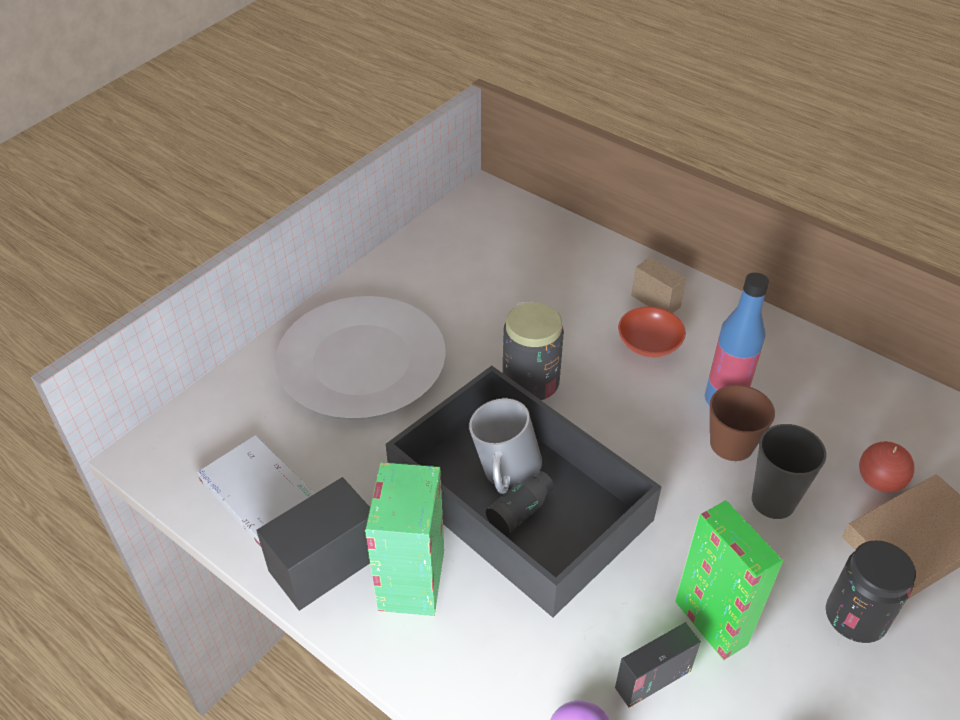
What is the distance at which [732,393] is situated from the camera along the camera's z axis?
4.427ft

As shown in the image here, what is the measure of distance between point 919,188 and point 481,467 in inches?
94.03

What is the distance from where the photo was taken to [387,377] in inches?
57.22

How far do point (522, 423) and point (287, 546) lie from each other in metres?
0.357

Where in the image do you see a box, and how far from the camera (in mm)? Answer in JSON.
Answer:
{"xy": [406, 538], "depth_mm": 1066}

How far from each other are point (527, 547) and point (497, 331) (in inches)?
15.75

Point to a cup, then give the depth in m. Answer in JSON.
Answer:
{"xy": [789, 455], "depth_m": 1.278}

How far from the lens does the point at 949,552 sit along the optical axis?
1.210 metres

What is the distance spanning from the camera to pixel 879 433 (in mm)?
1383

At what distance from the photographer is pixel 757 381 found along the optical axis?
1.452 metres

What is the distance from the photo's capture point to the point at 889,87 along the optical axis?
11.664 ft

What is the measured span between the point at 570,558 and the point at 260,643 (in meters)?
0.988

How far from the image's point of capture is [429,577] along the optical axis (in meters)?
1.120

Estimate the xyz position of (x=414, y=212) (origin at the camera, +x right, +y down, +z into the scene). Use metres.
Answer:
(-0.116, -0.260, 1.713)

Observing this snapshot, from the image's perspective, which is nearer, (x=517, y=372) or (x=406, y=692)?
(x=406, y=692)

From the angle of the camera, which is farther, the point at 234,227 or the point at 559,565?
the point at 234,227

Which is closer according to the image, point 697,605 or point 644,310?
point 697,605

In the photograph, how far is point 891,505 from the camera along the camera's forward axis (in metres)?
1.259

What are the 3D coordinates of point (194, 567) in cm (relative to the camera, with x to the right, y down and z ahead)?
(-49.1, 35.7, 167.1)
